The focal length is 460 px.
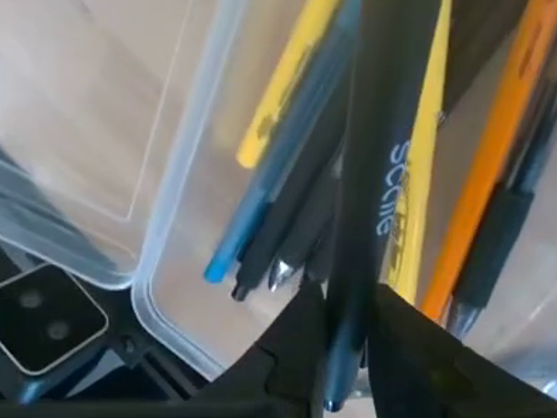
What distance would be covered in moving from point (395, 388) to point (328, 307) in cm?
2.1

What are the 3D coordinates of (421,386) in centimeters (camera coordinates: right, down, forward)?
(2.0, 2.5, 6.3)

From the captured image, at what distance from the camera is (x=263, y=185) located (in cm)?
16.0

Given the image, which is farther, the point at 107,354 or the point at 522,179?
the point at 107,354

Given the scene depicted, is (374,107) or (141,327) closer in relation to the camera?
(374,107)

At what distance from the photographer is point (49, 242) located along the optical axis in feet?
0.727

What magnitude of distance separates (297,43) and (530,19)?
0.212ft

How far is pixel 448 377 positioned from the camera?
5.9 cm

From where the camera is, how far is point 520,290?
0.473 ft

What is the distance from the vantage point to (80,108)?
201 mm

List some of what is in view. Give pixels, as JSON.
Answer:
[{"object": "slim dark pen", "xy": [348, 182]}]

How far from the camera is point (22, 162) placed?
227 millimetres

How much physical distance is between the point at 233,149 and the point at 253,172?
0.060 ft

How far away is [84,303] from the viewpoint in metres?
0.209

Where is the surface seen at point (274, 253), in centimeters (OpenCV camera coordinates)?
(-0.1, 1.6, 16.5)

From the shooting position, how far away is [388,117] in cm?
6.8

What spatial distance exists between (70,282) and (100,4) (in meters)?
0.118

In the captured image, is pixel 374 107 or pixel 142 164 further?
pixel 142 164
